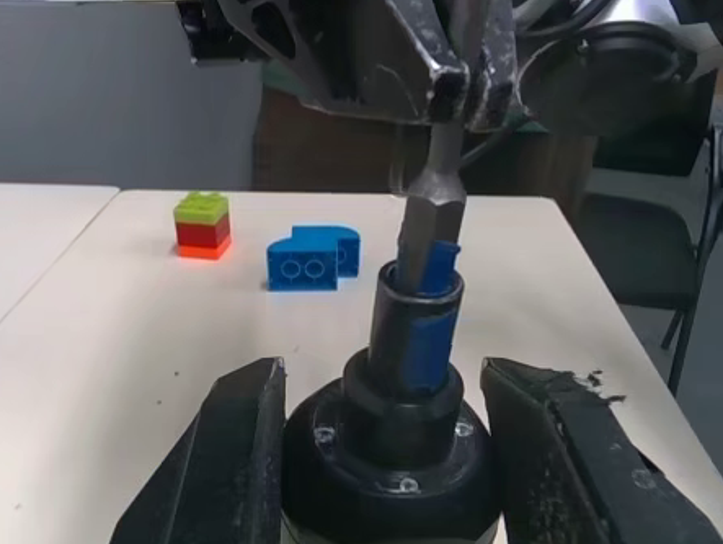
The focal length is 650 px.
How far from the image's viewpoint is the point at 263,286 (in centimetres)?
43.4

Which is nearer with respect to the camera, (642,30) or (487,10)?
(487,10)

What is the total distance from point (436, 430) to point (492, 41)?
0.045 meters

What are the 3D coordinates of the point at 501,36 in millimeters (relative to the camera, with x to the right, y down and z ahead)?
(15, -26, 73)

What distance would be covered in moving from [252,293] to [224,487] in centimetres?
36.9

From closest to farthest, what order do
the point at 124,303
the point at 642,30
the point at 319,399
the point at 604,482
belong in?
the point at 604,482 → the point at 319,399 → the point at 642,30 → the point at 124,303

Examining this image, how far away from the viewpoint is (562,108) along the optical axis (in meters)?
0.309

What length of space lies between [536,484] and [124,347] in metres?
0.340

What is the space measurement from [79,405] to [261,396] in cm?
28.7

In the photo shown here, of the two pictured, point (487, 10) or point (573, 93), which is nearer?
point (487, 10)

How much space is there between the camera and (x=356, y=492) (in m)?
0.076

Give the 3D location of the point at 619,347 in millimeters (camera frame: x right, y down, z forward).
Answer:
(147, 44, 374)

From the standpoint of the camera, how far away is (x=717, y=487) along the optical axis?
27.7 centimetres

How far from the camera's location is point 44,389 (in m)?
0.336

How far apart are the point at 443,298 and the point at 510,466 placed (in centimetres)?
2.5

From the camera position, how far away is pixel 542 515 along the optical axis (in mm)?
71

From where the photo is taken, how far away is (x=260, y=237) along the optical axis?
0.497 metres

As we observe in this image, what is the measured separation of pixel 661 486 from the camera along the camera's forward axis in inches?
2.51

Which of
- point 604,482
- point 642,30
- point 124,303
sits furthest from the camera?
point 124,303

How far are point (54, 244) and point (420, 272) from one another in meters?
0.488

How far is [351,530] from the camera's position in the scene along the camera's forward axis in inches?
2.98

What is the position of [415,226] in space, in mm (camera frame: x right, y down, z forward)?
(6, -5, 71)

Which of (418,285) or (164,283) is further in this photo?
(164,283)
